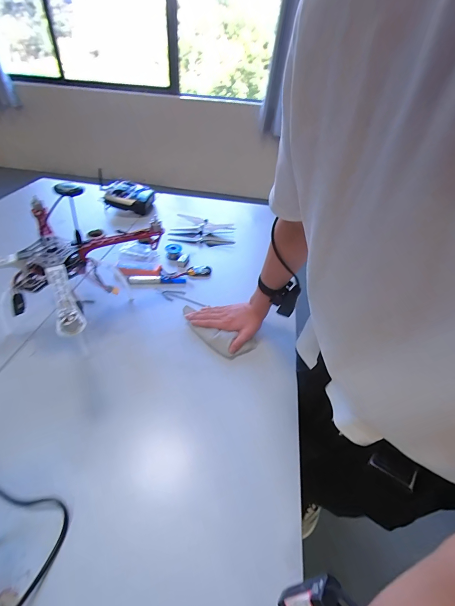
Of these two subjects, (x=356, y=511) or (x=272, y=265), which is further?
(x=356, y=511)

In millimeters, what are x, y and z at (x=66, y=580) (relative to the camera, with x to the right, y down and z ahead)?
(-205, 352, 369)

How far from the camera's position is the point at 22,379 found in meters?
0.531

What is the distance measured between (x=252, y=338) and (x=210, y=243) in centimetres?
44.7

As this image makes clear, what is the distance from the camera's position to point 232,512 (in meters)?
0.464

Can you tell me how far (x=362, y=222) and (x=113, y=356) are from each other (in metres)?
0.547

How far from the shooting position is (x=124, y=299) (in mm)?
749

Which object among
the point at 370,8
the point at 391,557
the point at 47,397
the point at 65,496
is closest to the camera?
the point at 370,8

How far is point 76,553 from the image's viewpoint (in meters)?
0.390

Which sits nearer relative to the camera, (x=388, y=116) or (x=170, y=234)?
(x=388, y=116)

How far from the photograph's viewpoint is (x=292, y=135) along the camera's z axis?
0.245 meters

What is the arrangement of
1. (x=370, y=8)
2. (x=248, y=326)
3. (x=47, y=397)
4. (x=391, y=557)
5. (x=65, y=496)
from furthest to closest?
(x=391, y=557)
(x=248, y=326)
(x=47, y=397)
(x=65, y=496)
(x=370, y=8)

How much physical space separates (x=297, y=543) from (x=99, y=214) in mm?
1164

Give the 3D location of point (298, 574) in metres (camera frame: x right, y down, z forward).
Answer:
(0.095, 0.363, 0.398)

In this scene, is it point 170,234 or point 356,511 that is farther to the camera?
point 170,234

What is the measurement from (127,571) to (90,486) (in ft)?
0.403

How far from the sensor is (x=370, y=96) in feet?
0.633

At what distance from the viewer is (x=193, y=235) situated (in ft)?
3.315

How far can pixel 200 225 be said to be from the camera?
1067mm

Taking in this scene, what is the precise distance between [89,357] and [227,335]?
296mm

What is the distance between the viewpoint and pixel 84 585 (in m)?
0.373

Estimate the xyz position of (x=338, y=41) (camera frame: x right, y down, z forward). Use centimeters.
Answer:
(7.4, -17.6, 19.0)
